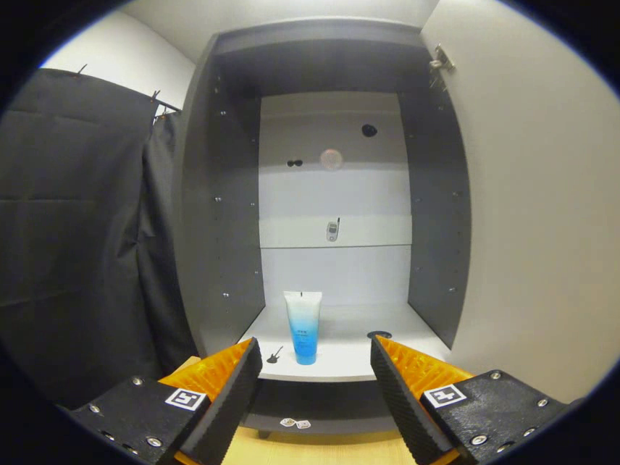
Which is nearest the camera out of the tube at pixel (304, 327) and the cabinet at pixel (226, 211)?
That would be the tube.
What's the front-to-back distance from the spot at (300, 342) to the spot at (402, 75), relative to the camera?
Roughly 2.5 inches.
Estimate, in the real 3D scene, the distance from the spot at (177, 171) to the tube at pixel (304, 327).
Roughly 10.5 inches in a straight line.
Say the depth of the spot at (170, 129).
It's 36.0 inches away.
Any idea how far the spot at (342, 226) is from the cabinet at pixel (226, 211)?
About 9.7 inches apart.
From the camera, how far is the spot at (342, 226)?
Depth: 19.6 inches.
